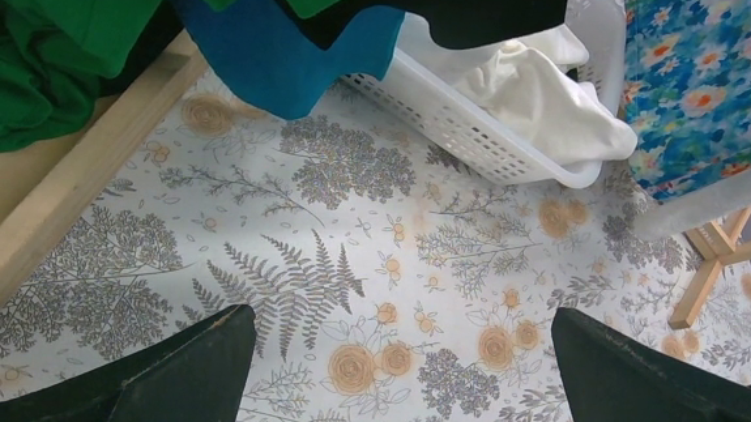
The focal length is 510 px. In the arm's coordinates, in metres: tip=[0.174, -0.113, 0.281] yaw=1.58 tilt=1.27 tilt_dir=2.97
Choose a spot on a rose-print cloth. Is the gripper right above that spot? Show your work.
Rose-print cloth: pixel (729, 62)
Where the gripper would land: (225, 391)
Error right in the image ~ 0.335 m
Error up in the image ~ 0.267 m
Image right, in the arm's axes = (cos(yaw), sin(yaw)) = (cos(1.58), sin(1.58)) = (-0.009, 1.000)
Image up, in the arm's axes = (-sin(yaw), cos(yaw)) = (-1.000, -0.009)
Move = error right * image right + error up * image up = 0.335 * (-0.009, 1.000) + 0.267 * (-1.000, -0.009) = (-0.270, 0.333) m
Goal = tip + move = (0.174, -0.113) + (-0.270, 0.333) = (-0.096, 0.220) m
Length of the move = sqrt((-0.270)**2 + 0.333**2) = 0.429 m
Lined up (within 0.02 m)? 0.429 >= 0.02, so no
